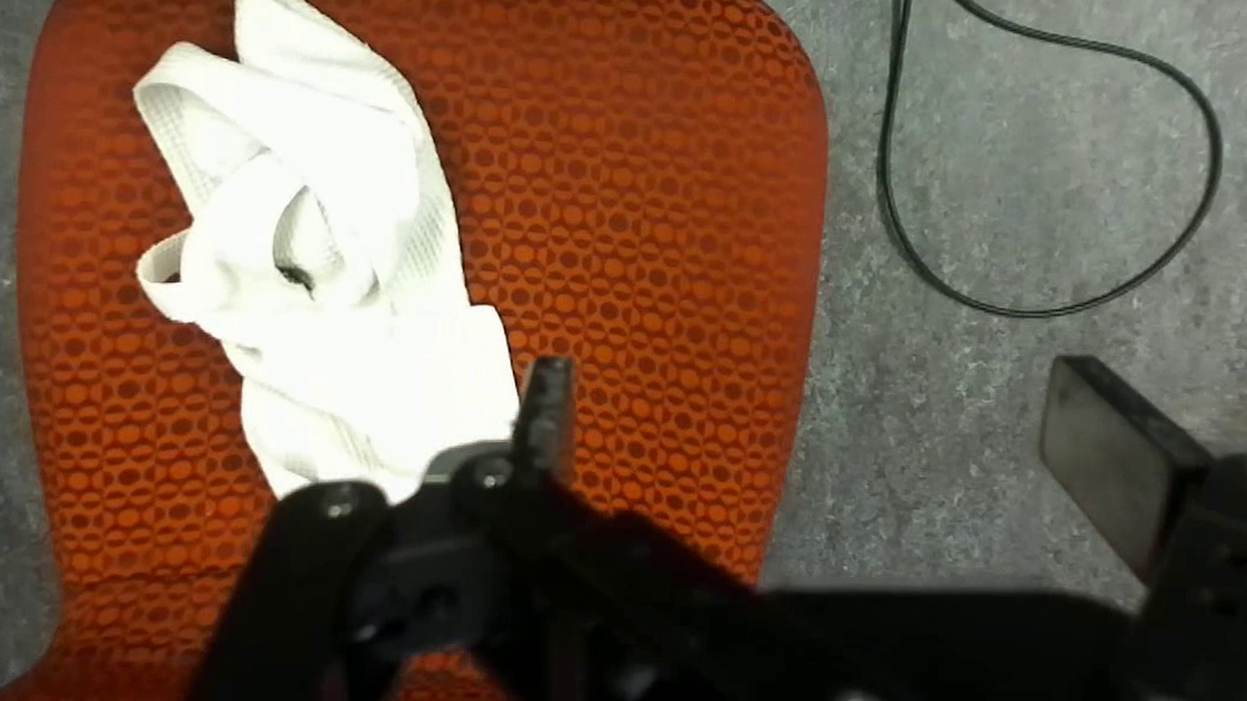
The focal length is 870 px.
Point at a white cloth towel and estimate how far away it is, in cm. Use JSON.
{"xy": [312, 267], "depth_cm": 48.7}
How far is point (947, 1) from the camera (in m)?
1.025
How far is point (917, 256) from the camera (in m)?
1.084
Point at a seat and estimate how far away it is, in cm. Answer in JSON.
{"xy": [614, 82], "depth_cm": 55.1}
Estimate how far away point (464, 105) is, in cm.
55.1
